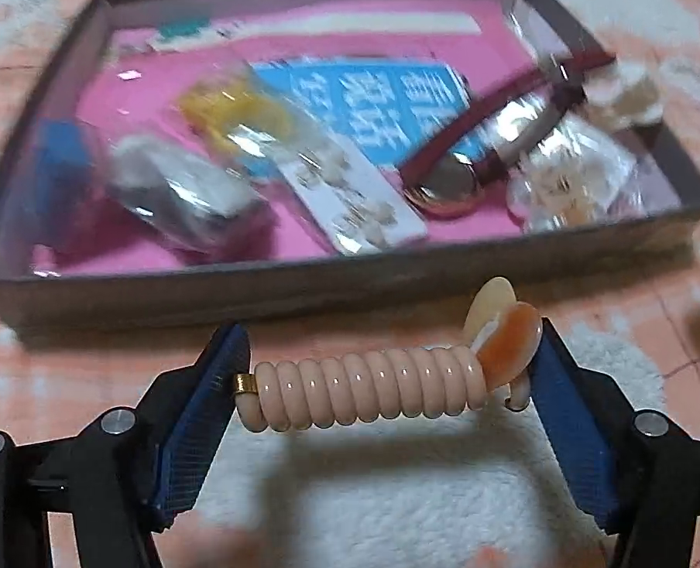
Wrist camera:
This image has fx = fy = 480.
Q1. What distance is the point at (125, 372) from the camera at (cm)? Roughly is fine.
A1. 16

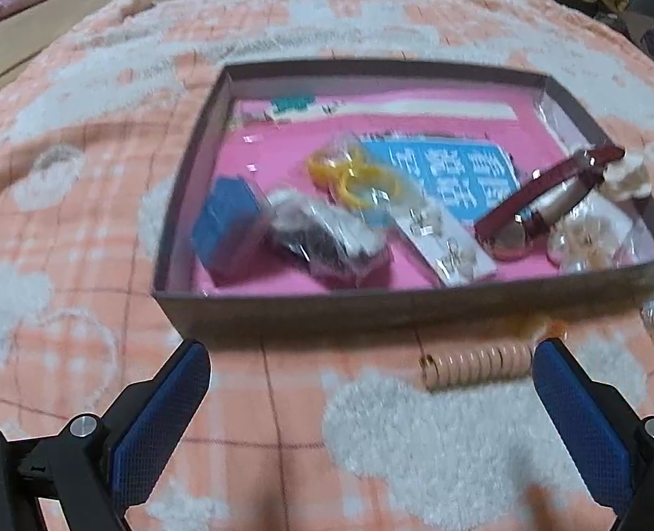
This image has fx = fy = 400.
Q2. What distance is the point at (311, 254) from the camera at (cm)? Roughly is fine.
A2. 20

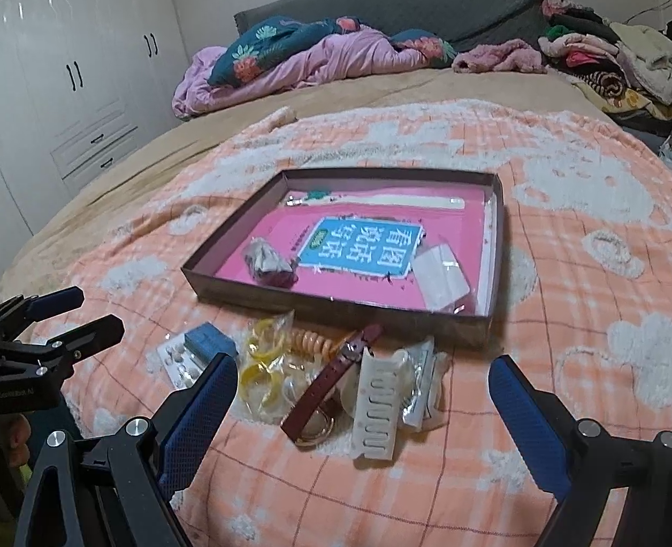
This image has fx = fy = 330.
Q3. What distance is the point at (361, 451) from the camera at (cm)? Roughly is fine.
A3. 18

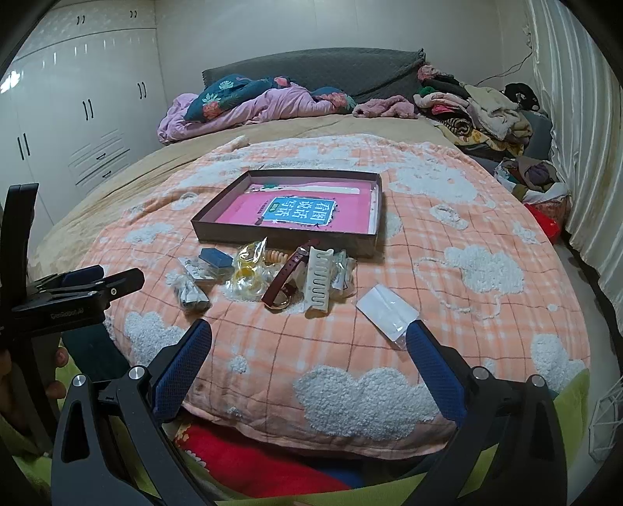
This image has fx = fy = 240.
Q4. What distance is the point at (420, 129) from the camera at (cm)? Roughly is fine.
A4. 104

